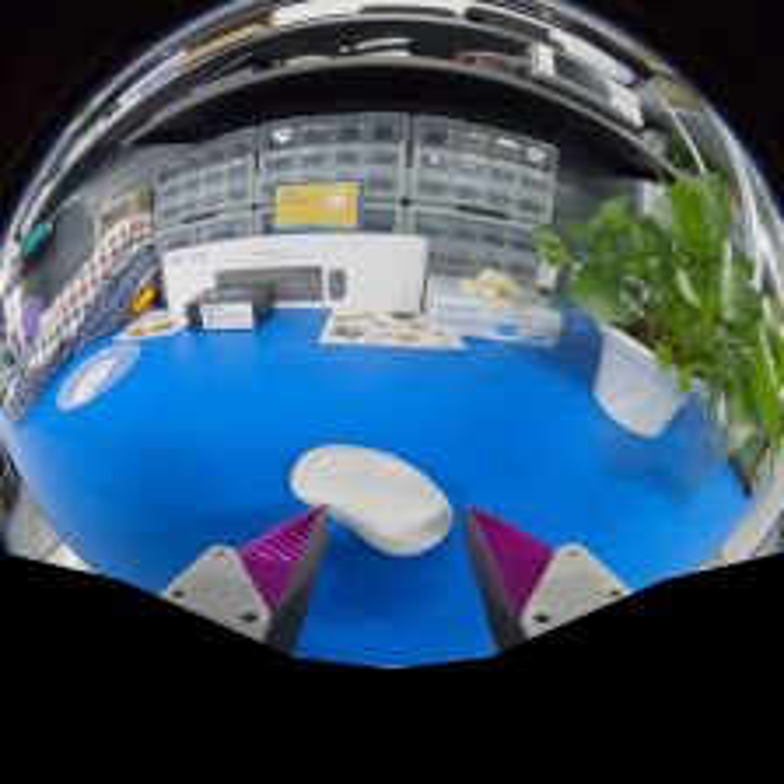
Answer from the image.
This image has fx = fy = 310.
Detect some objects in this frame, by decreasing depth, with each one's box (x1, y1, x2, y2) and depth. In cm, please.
1. clear plastic drawer cabinet: [406, 206, 542, 290]; 51.4 cm
2. clear plastic drawer cabinet: [256, 203, 402, 234]; 48.8 cm
3. white keyboard box: [164, 234, 427, 312]; 48.3 cm
4. clear plastic drawer cabinet: [158, 210, 256, 256]; 48.1 cm
5. paper sticker sheet: [116, 312, 186, 340]; 48.0 cm
6. paper sticker sheet: [318, 312, 466, 350]; 46.4 cm
7. white blue tissue box: [424, 276, 564, 346]; 44.3 cm
8. small black box: [186, 284, 276, 329]; 42.3 cm
9. clear plastic drawer cabinet: [410, 116, 556, 224]; 42.2 cm
10. yellow card: [273, 182, 360, 231]; 41.8 cm
11. clear plastic drawer cabinet: [154, 130, 256, 228]; 41.6 cm
12. clear plastic drawer cabinet: [256, 112, 410, 203]; 41.0 cm
13. white computer mouse: [290, 444, 452, 556]; 19.0 cm

